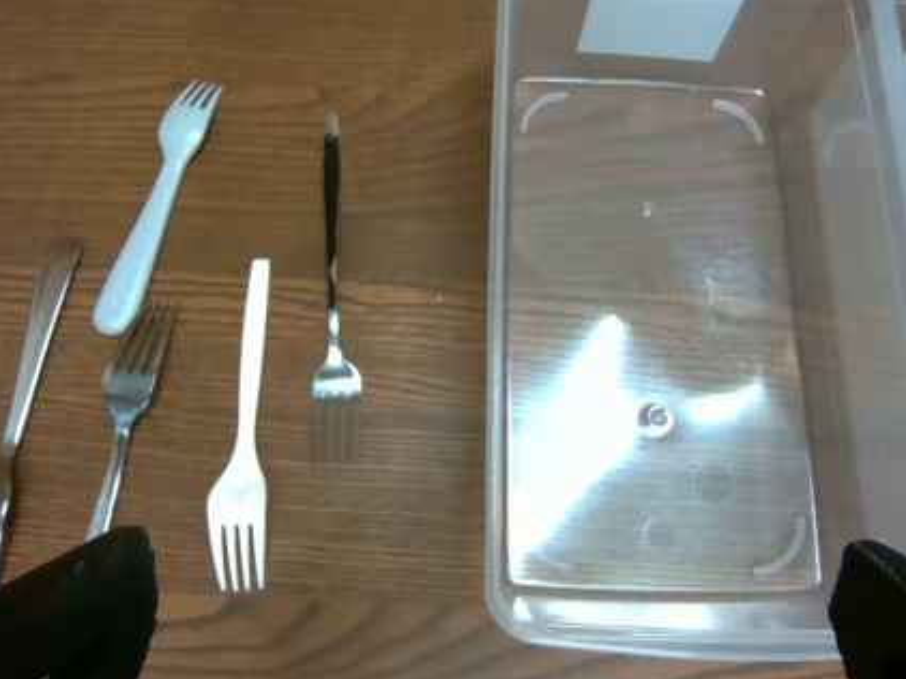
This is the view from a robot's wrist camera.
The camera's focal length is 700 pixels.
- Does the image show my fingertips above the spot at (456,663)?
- Yes.
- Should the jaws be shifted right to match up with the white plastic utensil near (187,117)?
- no
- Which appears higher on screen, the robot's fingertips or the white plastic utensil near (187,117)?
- The white plastic utensil near (187,117) is higher in the photo.
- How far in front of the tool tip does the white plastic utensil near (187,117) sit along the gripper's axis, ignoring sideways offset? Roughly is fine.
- 33 cm more.
